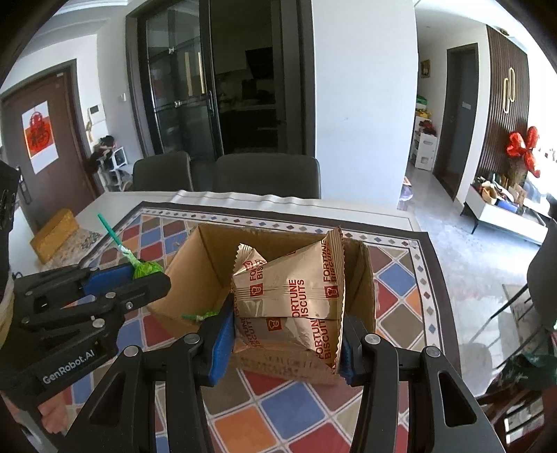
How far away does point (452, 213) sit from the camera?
6.086 feet

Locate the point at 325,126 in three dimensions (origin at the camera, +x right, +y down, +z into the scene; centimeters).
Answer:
(25.8, -67.6, 113.5)

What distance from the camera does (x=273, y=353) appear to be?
0.539 ft

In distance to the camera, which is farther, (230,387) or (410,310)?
(410,310)

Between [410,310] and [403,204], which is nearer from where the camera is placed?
[410,310]

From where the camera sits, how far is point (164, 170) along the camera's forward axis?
0.824 metres

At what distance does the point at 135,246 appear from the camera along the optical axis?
500 millimetres

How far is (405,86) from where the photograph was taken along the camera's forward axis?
0.830 metres

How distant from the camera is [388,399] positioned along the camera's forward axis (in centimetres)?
4.4

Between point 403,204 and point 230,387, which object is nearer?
point 230,387

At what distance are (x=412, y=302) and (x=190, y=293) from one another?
0.381 metres

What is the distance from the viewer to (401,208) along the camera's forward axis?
1640 millimetres

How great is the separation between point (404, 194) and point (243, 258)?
1.881 m

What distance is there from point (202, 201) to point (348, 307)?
557 millimetres

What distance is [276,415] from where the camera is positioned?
8.54 inches

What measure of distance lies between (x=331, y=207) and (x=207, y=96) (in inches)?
52.72

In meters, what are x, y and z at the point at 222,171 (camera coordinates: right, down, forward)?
(-0.206, -0.234, 0.694)

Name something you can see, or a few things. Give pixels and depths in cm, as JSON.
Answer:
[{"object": "biscuit packet", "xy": [292, 296], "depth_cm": 8.7}, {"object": "open cardboard box", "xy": [205, 264], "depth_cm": 32.2}]
